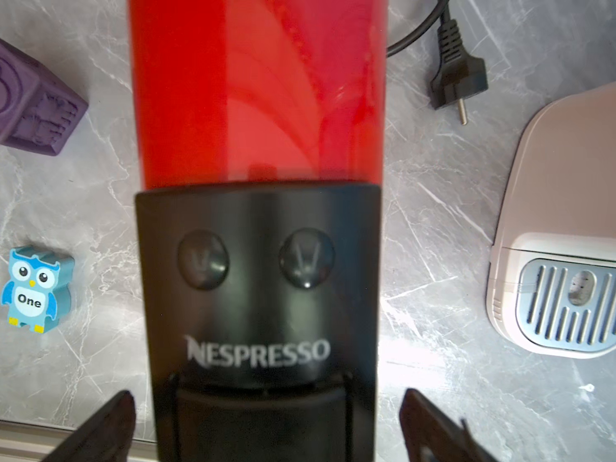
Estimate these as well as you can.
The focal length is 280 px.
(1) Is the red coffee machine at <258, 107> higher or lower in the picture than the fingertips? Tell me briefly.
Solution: In the picture, the red coffee machine at <258, 107> appears higher than the fingertips.
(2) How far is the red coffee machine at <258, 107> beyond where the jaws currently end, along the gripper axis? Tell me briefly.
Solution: The red coffee machine at <258, 107>: 12 mm.
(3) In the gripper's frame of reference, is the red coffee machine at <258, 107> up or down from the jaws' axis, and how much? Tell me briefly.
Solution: Looks like 85 mm up.
